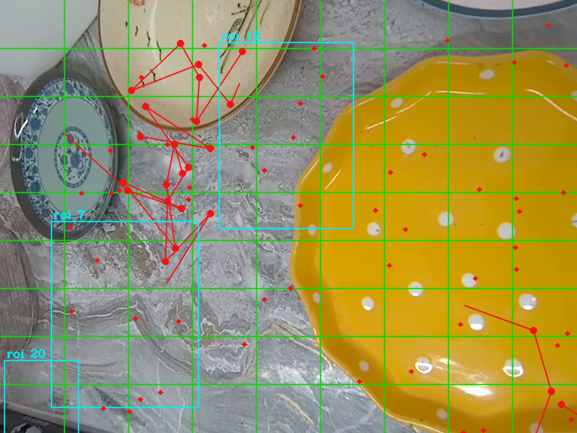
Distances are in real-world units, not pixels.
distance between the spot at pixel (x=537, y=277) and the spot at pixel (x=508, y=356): 43 mm.
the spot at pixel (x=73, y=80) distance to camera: 381 mm.
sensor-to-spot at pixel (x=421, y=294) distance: 273 mm.
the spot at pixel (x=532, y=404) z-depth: 251 mm.
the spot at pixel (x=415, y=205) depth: 272 mm.
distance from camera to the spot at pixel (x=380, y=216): 280 mm.
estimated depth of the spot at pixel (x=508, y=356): 256 mm.
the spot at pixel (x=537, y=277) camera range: 249 mm.
